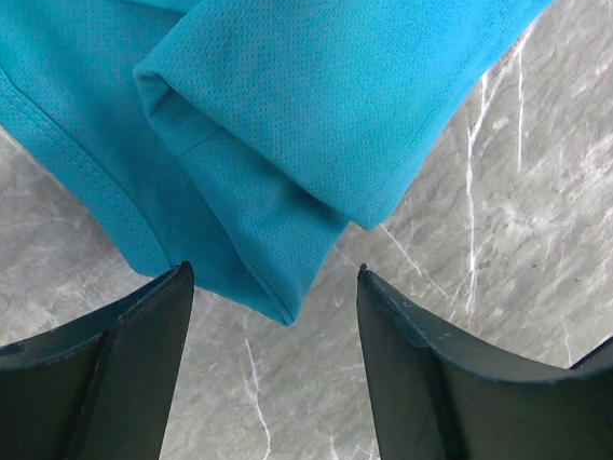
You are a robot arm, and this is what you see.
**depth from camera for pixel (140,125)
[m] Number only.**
0.138

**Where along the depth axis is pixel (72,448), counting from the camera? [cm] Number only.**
6.9

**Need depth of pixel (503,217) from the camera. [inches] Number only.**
9.0

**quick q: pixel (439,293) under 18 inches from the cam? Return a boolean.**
True

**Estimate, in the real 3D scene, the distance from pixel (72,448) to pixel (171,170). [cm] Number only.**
9.4

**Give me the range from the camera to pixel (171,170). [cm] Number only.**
14.3

